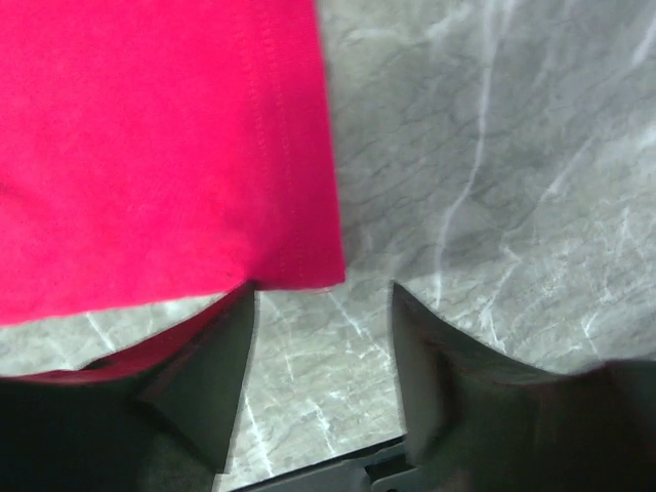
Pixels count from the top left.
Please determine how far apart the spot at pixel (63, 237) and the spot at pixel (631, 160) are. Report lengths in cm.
Roughly 19.8 centimetres.
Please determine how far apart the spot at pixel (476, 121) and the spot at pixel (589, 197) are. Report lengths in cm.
Roughly 5.3 centimetres.
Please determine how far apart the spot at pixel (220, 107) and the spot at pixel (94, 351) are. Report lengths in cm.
Roughly 12.4 centimetres.
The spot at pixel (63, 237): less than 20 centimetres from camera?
Yes
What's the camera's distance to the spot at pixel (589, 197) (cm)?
It's roughly 14.1 centimetres from the lens.
